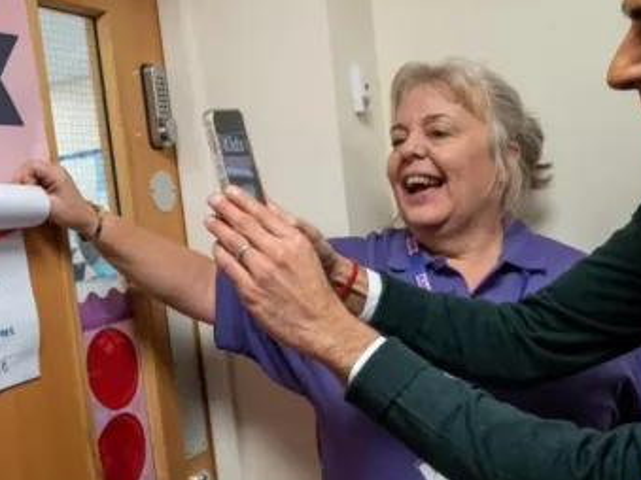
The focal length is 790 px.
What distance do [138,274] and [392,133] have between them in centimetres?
51

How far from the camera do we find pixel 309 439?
4.71 ft

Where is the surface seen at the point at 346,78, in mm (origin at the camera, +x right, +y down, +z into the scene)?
(42, -284, 1440)

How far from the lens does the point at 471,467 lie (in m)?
0.76

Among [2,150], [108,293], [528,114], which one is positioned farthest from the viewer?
[528,114]

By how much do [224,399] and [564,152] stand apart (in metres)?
0.76

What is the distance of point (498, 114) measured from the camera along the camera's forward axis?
4.45ft

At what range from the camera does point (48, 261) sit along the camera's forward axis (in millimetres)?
1056

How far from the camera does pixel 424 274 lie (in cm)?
129

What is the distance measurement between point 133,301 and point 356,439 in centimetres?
41

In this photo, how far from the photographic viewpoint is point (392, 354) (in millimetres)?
827

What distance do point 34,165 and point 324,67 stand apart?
22.0 inches

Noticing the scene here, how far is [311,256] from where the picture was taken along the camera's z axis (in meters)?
0.95

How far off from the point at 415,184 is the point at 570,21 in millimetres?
437

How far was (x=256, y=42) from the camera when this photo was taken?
1.42 m

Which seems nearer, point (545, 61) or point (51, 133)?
point (51, 133)

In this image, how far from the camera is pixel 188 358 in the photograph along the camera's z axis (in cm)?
138

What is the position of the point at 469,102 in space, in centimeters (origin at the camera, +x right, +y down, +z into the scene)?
(24, -22, 134)

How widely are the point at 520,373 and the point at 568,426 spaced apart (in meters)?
0.31

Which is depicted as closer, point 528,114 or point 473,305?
point 473,305

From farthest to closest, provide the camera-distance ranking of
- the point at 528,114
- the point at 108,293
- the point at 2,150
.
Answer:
1. the point at 528,114
2. the point at 108,293
3. the point at 2,150

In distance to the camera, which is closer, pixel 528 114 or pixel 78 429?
pixel 78 429

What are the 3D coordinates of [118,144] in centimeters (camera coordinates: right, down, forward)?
(-32, -15, 125)
